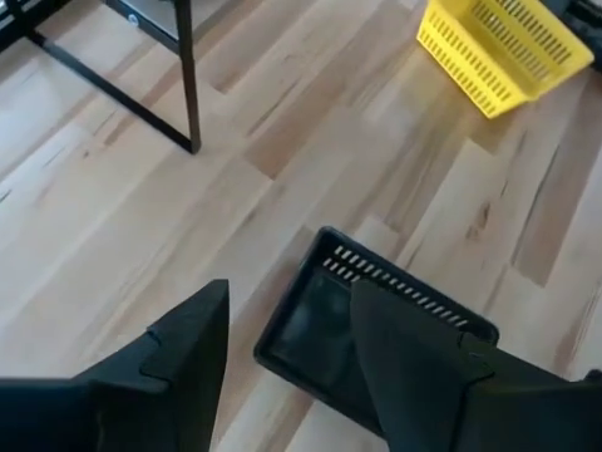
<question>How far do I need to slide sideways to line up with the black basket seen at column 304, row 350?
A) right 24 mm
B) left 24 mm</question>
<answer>A</answer>
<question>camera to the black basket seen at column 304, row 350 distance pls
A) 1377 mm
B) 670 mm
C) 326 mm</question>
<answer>C</answer>
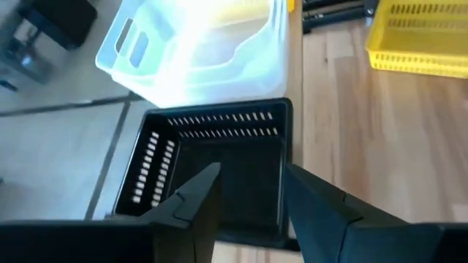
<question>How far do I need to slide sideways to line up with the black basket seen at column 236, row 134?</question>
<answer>Left 10 mm</answer>
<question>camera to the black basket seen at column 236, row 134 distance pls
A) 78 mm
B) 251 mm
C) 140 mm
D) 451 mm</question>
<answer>B</answer>
